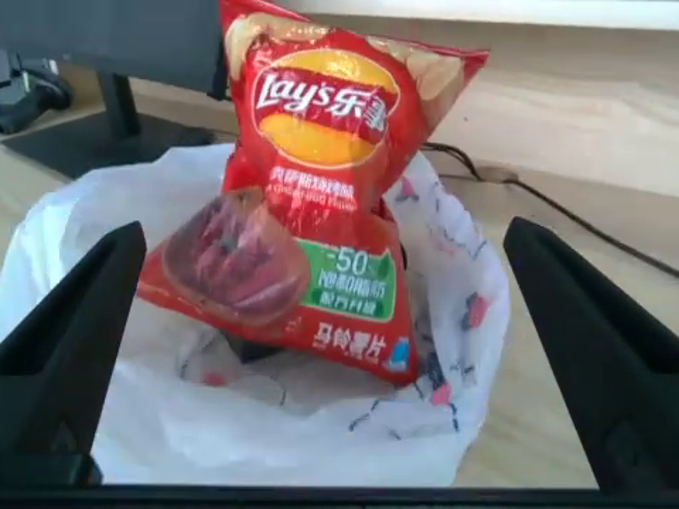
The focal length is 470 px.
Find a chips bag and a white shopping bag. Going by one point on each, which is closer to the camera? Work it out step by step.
Chips bag: at (279, 267), depth ≈ 21.4 cm
White shopping bag: at (289, 419), depth ≈ 23.6 cm
Depths: 21.4 < 23.6
Closer: chips bag
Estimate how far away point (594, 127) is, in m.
0.471
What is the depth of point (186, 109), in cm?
70.5
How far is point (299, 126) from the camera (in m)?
0.219
